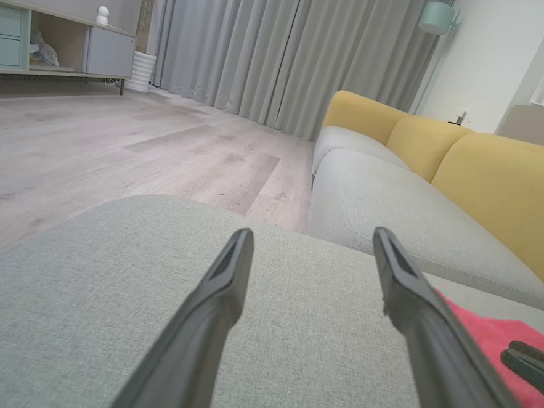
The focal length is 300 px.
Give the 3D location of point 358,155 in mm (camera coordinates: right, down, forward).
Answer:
(421, -239, 1429)

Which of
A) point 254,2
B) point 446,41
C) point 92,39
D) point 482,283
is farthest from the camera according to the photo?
point 254,2

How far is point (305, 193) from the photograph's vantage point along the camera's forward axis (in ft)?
5.962

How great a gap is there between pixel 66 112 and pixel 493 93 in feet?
8.496

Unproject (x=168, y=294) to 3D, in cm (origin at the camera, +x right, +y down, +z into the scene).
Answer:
(-8.7, 7.8, 26.5)

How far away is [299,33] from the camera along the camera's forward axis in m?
3.334

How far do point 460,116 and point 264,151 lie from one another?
1521 mm

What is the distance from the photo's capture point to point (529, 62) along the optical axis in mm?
1489

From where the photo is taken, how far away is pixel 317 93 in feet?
11.503

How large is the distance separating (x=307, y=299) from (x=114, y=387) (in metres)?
0.172

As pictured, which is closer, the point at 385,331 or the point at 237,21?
the point at 385,331

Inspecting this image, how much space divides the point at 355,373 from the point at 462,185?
1.304 metres

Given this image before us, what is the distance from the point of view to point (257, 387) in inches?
7.88

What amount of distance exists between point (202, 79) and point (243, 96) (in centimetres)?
49.6

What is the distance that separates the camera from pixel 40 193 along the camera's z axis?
1.032 meters

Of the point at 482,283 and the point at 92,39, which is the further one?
the point at 92,39

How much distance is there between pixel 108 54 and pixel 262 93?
165.9cm

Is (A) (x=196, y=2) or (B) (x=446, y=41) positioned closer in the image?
(B) (x=446, y=41)

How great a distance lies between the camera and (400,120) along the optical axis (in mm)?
2584

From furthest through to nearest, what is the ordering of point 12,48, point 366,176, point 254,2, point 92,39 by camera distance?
point 254,2 > point 92,39 > point 12,48 > point 366,176

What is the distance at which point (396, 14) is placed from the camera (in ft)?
10.273

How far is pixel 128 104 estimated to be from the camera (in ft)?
8.244

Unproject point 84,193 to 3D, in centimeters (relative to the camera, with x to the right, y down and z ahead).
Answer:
(-63.9, -3.6, 110.8)
